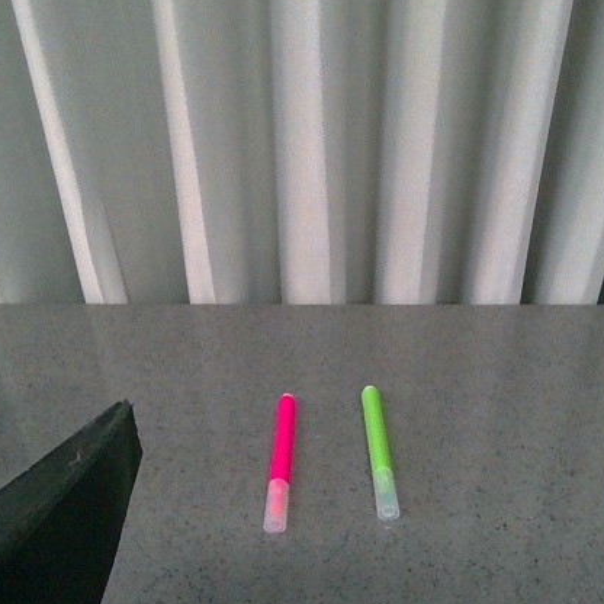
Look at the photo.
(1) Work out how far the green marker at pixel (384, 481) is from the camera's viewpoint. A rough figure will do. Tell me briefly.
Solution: Roughly 42 centimeters from the viewpoint.
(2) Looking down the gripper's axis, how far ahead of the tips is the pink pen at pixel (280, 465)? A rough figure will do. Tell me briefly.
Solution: That'd be 24 centimeters.
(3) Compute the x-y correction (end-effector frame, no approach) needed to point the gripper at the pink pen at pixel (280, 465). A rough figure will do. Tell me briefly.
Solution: That's 4 centimeters to the left and 26 centimeters down.
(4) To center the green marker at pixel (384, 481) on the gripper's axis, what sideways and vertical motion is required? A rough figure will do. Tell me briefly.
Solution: That's 4 centimeters to the right and 26 centimeters down.
